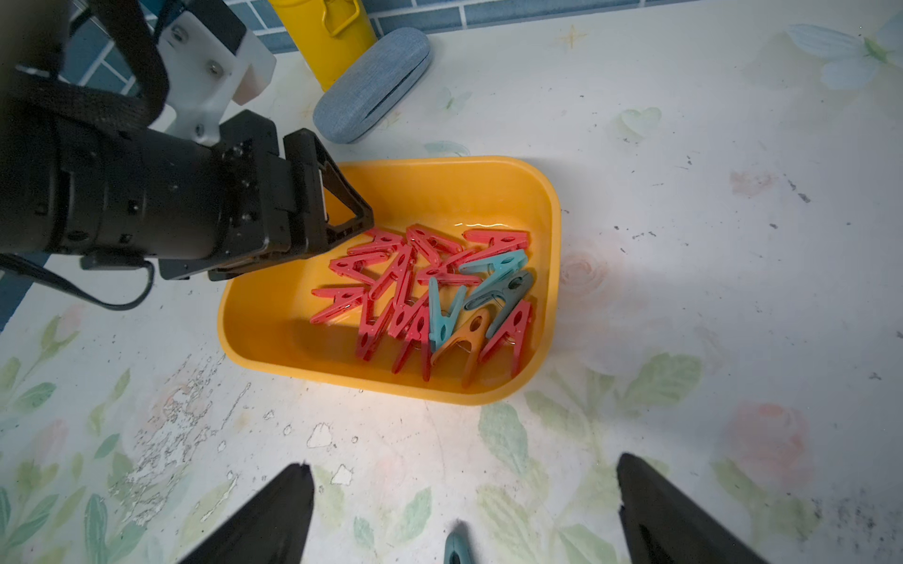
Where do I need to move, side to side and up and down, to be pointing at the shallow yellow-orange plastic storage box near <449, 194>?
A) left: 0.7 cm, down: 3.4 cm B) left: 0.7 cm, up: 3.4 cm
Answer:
B) left: 0.7 cm, up: 3.4 cm
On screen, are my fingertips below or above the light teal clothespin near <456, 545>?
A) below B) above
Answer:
B) above
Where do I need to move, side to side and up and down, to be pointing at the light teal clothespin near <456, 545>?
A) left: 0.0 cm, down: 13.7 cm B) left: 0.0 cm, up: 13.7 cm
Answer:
A) left: 0.0 cm, down: 13.7 cm
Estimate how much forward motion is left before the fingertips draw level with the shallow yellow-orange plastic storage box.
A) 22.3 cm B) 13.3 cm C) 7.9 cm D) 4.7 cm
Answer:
A) 22.3 cm
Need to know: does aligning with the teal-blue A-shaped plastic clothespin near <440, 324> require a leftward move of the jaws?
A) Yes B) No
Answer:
A) Yes
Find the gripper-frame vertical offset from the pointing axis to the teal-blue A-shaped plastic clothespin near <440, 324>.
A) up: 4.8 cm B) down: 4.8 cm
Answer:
B) down: 4.8 cm
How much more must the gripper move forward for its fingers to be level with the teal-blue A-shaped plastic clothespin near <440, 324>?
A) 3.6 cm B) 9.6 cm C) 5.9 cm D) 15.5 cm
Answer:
D) 15.5 cm
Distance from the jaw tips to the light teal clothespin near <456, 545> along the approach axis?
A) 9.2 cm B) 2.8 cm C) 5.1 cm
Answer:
C) 5.1 cm
